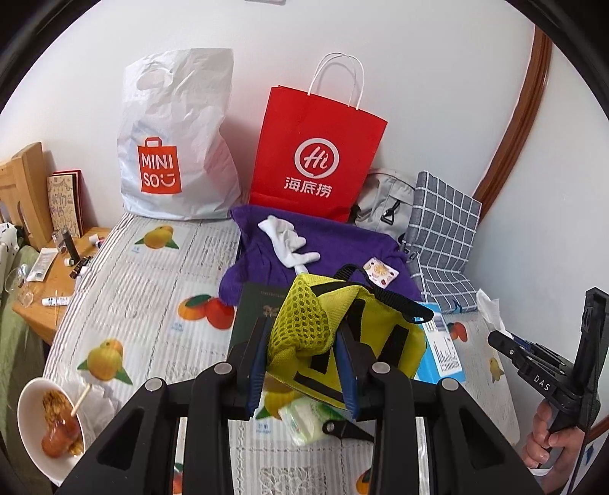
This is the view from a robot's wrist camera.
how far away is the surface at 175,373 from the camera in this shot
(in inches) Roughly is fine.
9 inches
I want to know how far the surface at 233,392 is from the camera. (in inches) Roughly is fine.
3 inches
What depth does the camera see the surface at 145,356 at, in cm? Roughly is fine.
23 centimetres
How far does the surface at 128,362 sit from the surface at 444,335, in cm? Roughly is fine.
47 centimetres
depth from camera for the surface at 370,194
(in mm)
516 millimetres
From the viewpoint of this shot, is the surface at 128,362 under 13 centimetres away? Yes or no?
no
